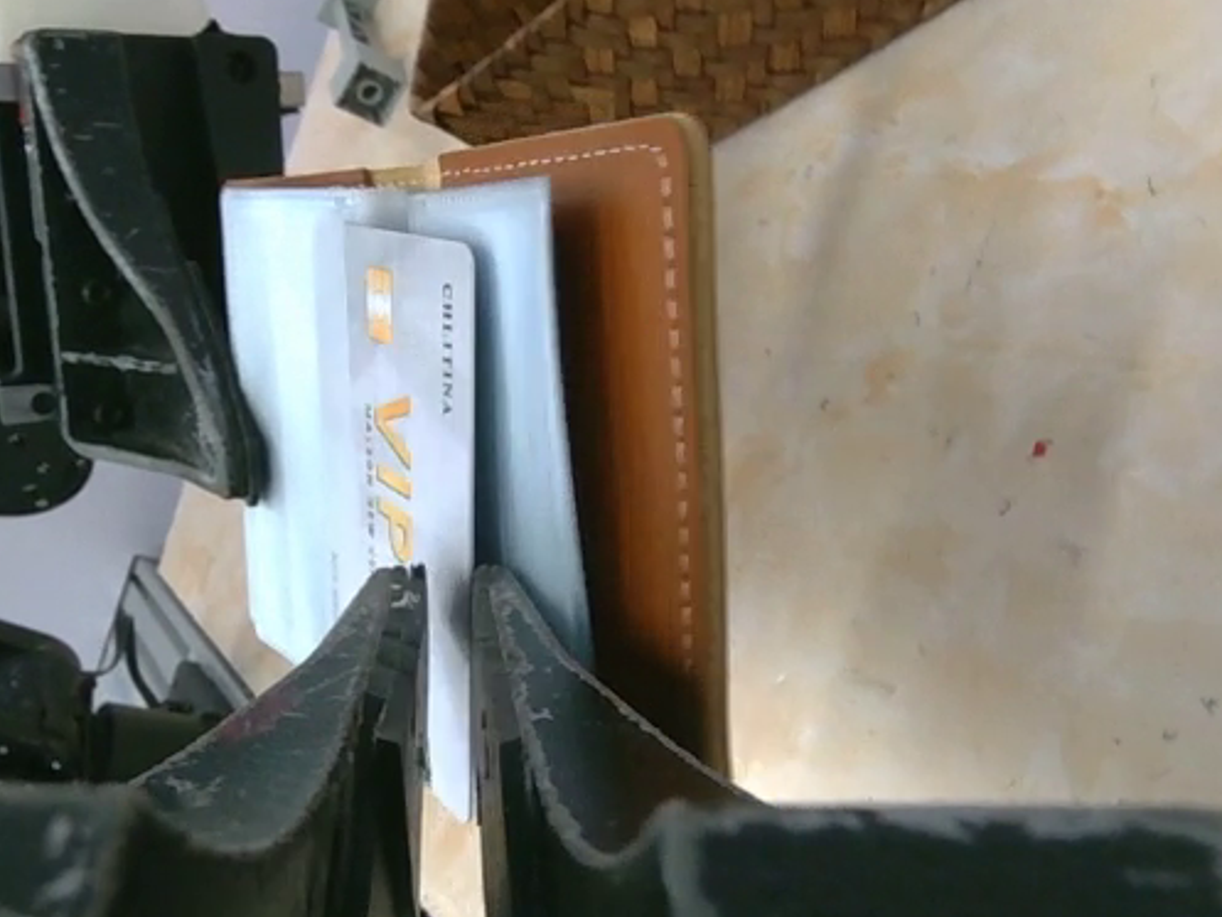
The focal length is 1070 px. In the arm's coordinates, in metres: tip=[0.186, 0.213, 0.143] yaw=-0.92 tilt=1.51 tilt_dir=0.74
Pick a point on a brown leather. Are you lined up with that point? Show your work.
Brown leather: pixel (628, 168)
Where the gripper would land if lowered straight down: (1015, 749)
Gap right in the picture ≈ 0.057 m (as if seen from straight overhead; perspective puts the point's pixel left of the landing spot)
Gap up in the picture ≈ 0.023 m
Picture right, in the arm's axes = (cos(yaw), sin(yaw)) = (cos(-0.92), sin(-0.92)) = (0.606, -0.796)
Picture up, in the arm's axes = (-sin(yaw), cos(yaw)) = (0.796, 0.606)
Move = gap right * picture right + gap up * picture up = 0.057 * (0.606, -0.796) + 0.023 * (0.796, 0.606) = (0.053, -0.031) m
Target = tip + move = (0.186, 0.213) + (0.053, -0.031) = (0.239, 0.182) m
Length of the move = sqrt(0.053^2 + (-0.031)^2) = 0.061 m
Lined up (within 0.02 m)? 0.061 >= 0.02, so no
